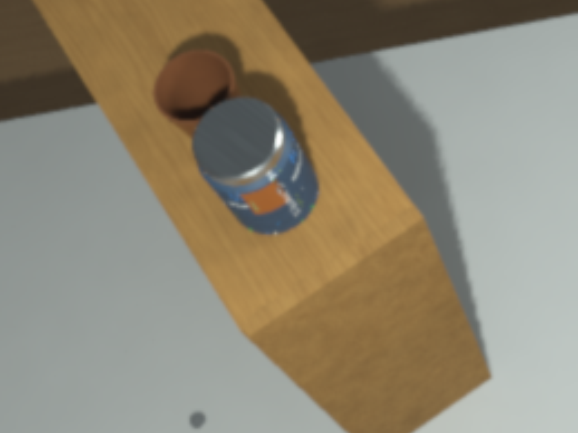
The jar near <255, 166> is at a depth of 92 cm.
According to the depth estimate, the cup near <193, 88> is 106 cm from the camera.
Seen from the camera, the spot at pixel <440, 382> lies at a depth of 135 cm.
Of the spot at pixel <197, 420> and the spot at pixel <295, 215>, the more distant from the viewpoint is the spot at pixel <197, 420>.
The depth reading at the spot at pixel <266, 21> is 112 cm.
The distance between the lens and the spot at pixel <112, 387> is 159 cm.
